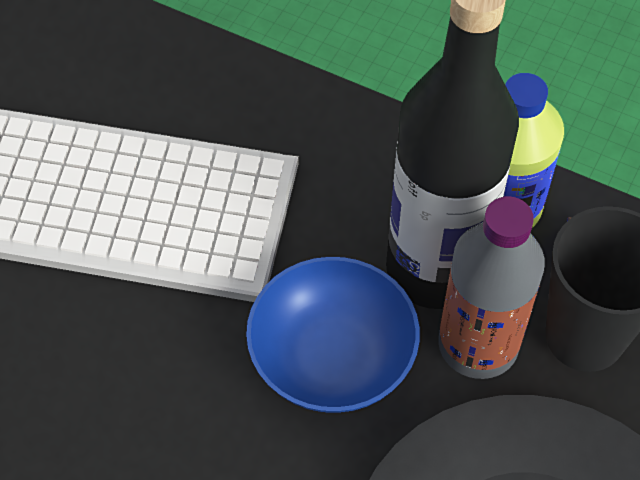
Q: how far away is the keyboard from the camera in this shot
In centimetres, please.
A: Around 95.7 centimetres.
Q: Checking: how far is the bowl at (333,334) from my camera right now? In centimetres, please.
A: Around 91.3 centimetres.
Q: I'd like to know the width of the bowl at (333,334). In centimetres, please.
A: Around 12.1 centimetres.
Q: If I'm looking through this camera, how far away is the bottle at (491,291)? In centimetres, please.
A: Around 79.5 centimetres.
